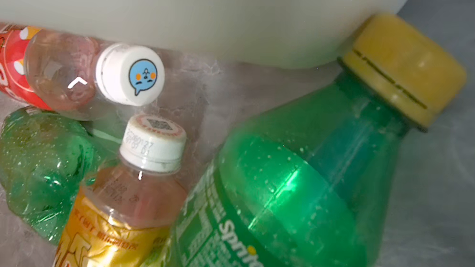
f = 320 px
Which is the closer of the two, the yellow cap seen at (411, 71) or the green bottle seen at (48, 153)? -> The yellow cap.
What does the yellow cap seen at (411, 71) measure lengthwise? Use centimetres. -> Roughly 2.8 centimetres.
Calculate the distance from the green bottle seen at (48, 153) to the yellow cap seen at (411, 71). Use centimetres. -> Roughly 19.0 centimetres.
